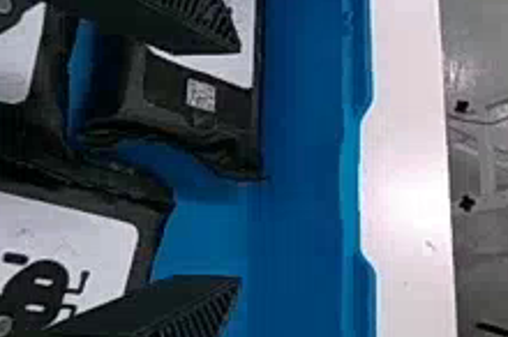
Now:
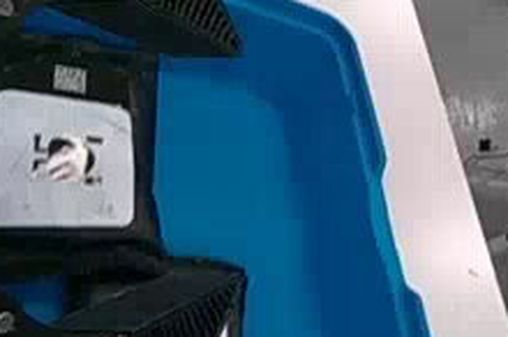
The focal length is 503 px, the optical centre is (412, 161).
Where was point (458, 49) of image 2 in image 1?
[457, 2]
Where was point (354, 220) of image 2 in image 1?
[317, 163]
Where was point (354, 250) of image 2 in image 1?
[309, 198]
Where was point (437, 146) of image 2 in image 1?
[424, 98]
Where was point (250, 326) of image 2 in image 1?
[164, 260]
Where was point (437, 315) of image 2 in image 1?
[383, 283]
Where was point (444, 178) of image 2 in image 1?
[424, 135]
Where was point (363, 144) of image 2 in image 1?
[349, 76]
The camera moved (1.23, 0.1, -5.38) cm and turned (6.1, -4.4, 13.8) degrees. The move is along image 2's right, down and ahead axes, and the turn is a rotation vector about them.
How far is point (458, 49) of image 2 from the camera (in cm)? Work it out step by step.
Same point in image 1: (457, 2)
Lens distortion: small
Without the rotation = (457, 2) rotated by (-6.1, 4.4, -13.8) degrees = (462, 47)
Shift in x = 462 - 458 = 4 px, too small to triangulate
Depth: about 231.3 cm
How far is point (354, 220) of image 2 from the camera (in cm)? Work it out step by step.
Same point in image 1: (317, 163)
Lens distortion: small
Without the rotation = (317, 163) rotated by (-6.1, 4.4, -13.8) degrees = (365, 234)
Shift in y = 234 - 220 = 14 px
Pixels from centre = 234 - 161 = 73 px
Depth = (focal length * move down - pixels from centre * move ahead) / shift = (503 * 0.1 - 73 * (-5.38)) / 14 = (50.3 - (-392.74)) / 14 = 443.04 / 14 = 31.6 cm
